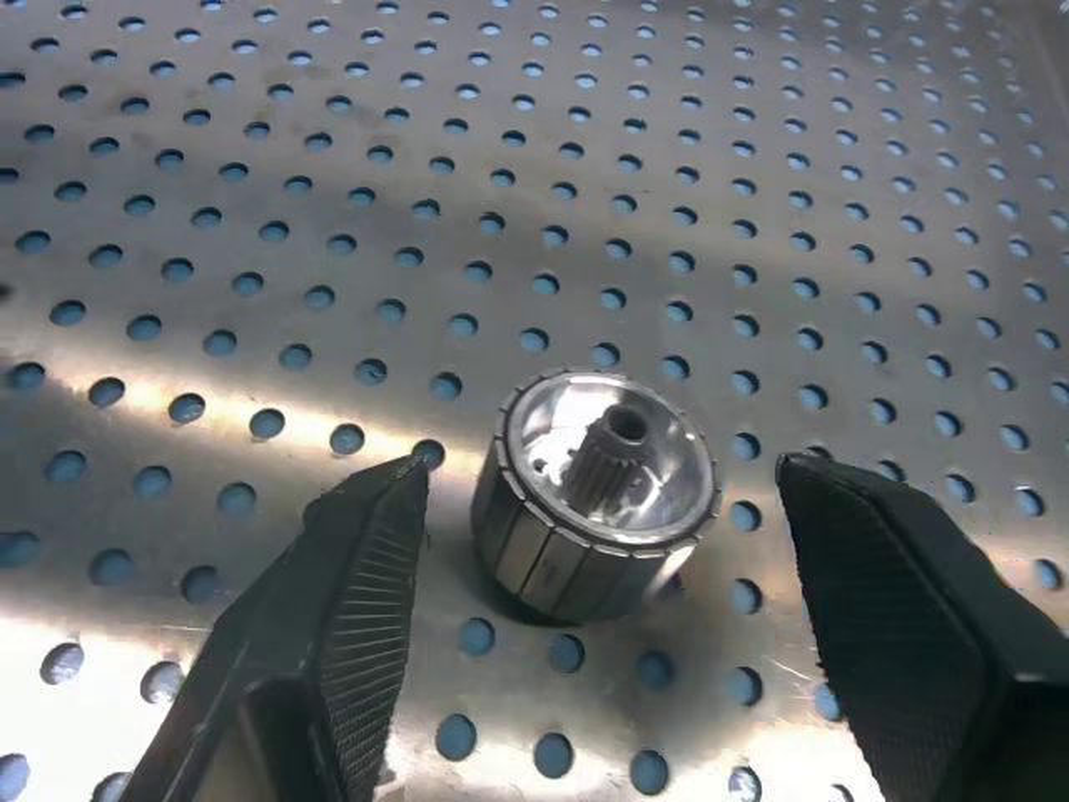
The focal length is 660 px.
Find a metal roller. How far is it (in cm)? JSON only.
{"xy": [598, 492], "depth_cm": 9.4}
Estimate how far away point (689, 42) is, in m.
0.229
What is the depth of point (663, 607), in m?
0.116
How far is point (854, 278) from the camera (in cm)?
17.4
